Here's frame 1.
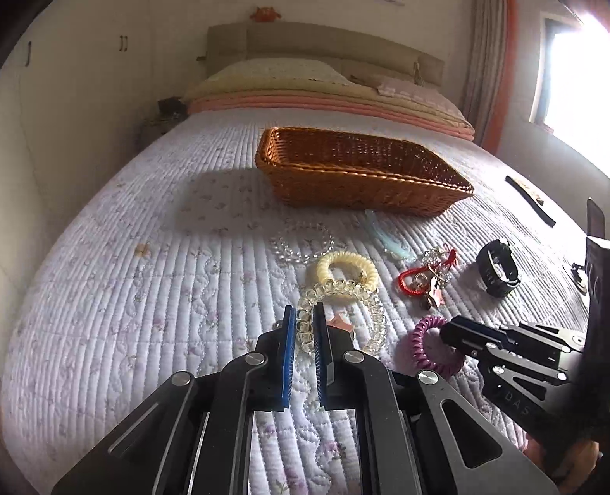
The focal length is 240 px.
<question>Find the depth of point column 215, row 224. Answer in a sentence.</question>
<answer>The depth of point column 215, row 224 is 0.249 m.</answer>
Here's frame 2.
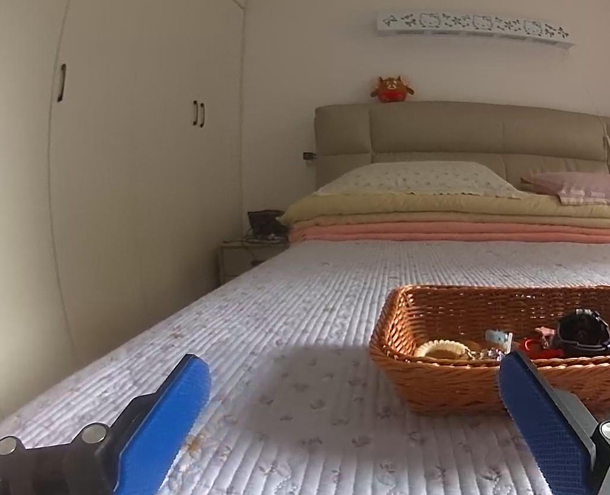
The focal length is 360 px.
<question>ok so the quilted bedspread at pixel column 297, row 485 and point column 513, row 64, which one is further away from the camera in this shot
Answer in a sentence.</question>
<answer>Between the quilted bedspread at pixel column 297, row 485 and point column 513, row 64, the one lying at greater depth is point column 513, row 64.</answer>
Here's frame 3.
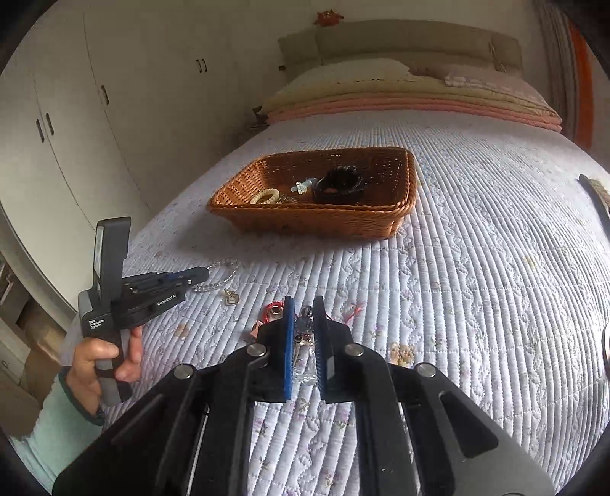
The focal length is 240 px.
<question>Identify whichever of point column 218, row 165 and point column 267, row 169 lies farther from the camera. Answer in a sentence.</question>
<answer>Between point column 218, row 165 and point column 267, row 169, the one lying at greater depth is point column 218, row 165.</answer>
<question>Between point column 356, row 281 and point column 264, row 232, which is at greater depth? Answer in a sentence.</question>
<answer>Between point column 356, row 281 and point column 264, row 232, the greater distance from the camera belongs to point column 264, row 232.</answer>
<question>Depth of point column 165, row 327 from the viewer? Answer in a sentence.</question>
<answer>Measured from the camera, point column 165, row 327 is 0.244 m away.</answer>
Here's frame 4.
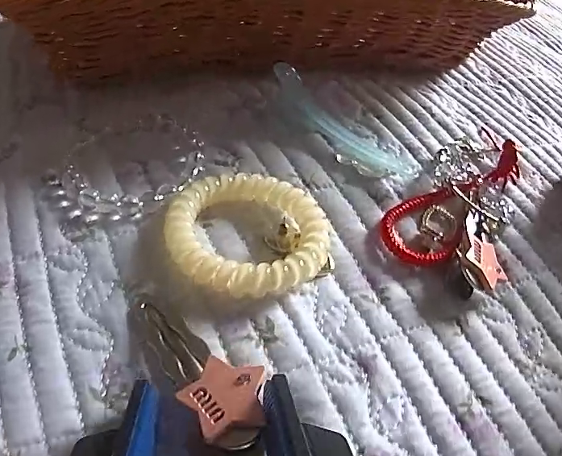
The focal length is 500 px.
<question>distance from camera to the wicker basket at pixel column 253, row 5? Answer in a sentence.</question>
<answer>From the lens, the wicker basket at pixel column 253, row 5 is about 0.196 m away.</answer>
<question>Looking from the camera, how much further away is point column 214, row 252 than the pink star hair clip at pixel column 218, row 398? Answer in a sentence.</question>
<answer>The depth gap between the pink star hair clip at pixel column 218, row 398 and the farther point column 214, row 252 is 0.048 m.</answer>
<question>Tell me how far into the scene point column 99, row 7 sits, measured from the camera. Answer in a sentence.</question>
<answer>From the viewpoint of this photo, point column 99, row 7 is 0.171 m away.</answer>
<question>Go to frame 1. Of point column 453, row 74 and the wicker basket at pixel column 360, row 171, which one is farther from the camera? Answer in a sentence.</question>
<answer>Comparing point column 453, row 74 and the wicker basket at pixel column 360, row 171, the more distant object is point column 453, row 74.</answer>
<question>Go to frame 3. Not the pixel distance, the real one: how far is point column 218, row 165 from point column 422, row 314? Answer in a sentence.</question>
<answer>distance from point column 218, row 165 to point column 422, row 314 is roughly 0.743 m</answer>
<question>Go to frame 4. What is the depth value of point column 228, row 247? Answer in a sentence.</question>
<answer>The distance from the camera to point column 228, row 247 is 0.165 m.</answer>
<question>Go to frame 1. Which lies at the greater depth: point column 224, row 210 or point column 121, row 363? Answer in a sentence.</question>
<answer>Depth comparison of point column 224, row 210 and point column 121, row 363: the farther is point column 224, row 210.</answer>
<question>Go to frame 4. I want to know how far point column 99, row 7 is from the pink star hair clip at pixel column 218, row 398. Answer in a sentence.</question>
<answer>A string stretched from point column 99, row 7 to the pink star hair clip at pixel column 218, row 398 would measure 0.150 m.</answer>
